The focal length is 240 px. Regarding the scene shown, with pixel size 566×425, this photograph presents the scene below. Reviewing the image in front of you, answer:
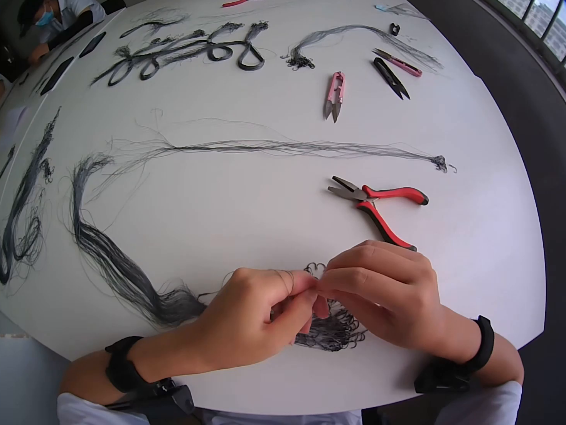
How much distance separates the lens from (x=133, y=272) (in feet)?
0.729

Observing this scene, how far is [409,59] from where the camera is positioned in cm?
35.0

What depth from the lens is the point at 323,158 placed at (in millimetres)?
268

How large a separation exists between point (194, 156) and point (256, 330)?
0.703 ft

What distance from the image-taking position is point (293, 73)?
12.49 inches

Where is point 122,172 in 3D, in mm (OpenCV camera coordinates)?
(-214, -56, 262)

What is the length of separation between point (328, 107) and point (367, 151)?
8.1cm

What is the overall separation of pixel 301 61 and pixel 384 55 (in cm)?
17.1

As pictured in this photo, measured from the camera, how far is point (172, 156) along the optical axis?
0.886 ft

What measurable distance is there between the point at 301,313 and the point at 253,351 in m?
0.042

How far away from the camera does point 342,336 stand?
0.205 m

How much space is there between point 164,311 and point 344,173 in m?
0.246

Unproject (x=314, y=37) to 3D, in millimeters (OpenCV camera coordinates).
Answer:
(62, -334, 359)

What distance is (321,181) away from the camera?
0.841ft

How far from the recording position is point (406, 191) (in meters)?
0.245

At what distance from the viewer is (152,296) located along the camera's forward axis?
8.55 inches

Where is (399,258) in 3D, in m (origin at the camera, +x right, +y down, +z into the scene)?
(0.077, 0.030, 0.141)
